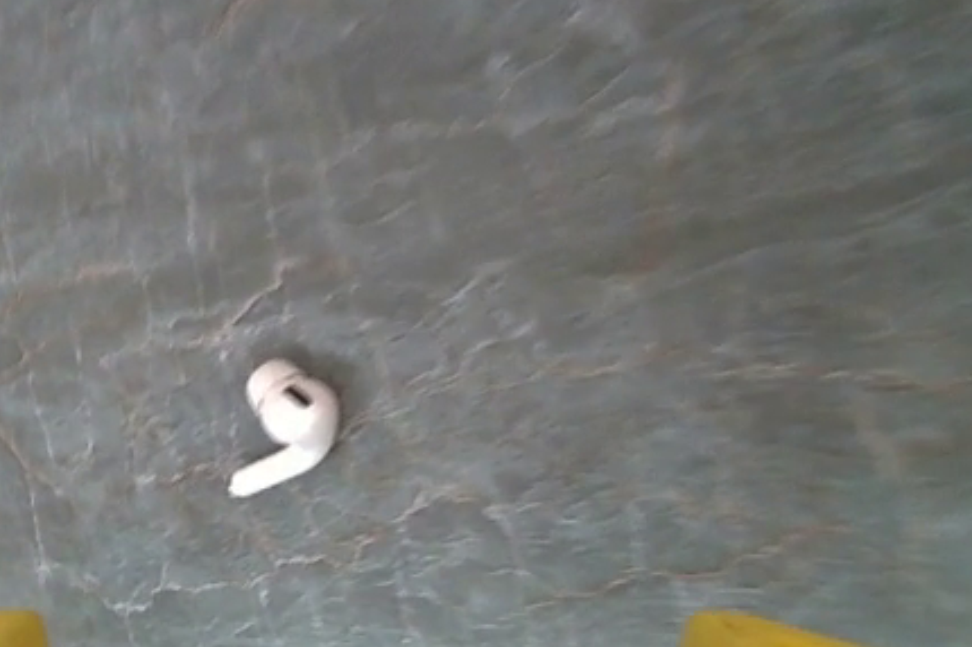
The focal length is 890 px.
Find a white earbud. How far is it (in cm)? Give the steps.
Position in the image: (297, 410)
Edge pixels: (279, 483), (299, 369)
Size in pixels = sqrt((299 - 279)**2 + (483 - 369)**2) = 116 px
Physical size ~ 2.5 cm
Distance from the camera = focal length * physical size / size in pixels = 890 * 2.5 / 116 = 19.2 cm
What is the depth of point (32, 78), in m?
0.23
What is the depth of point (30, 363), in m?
0.23
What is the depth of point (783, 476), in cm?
15.7
